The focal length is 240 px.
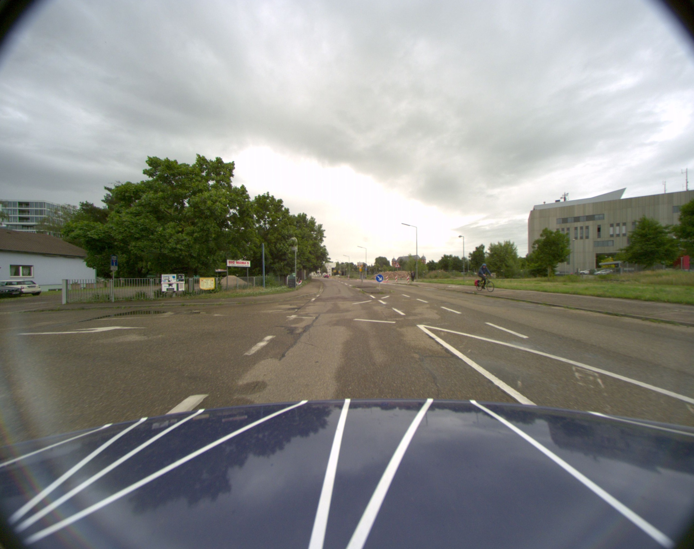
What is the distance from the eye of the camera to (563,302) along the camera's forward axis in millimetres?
11171

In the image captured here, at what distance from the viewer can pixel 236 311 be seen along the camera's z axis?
11389mm

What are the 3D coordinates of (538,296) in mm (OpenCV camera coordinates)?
(10965, 1107, 14056)

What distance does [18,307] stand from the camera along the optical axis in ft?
49.1

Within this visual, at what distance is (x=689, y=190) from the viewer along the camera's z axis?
6791cm

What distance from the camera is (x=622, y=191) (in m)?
77.0

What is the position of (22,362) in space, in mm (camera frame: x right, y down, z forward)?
(-6815, 1772, 5095)

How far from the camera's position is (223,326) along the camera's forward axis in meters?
8.11

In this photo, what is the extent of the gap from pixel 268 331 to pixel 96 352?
3.84 meters

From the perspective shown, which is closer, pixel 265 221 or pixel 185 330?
pixel 185 330

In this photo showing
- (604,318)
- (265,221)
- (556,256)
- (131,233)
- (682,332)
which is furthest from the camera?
(556,256)

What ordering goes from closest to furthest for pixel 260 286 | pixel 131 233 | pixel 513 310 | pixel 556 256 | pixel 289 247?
pixel 513 310, pixel 131 233, pixel 260 286, pixel 289 247, pixel 556 256

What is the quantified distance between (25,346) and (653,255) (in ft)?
187

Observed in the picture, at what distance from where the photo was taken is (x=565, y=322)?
7305 millimetres

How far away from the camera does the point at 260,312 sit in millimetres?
11024

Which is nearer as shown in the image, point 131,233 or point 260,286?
point 131,233

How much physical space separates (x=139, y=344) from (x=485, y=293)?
17823 millimetres

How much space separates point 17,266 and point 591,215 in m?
127

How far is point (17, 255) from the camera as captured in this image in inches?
1017

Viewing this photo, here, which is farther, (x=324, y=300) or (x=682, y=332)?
(x=324, y=300)

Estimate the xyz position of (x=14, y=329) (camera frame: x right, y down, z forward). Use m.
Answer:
(-11.58, 1.79, 8.46)

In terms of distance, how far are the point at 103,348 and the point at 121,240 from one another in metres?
9.67

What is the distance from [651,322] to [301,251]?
98.6 feet
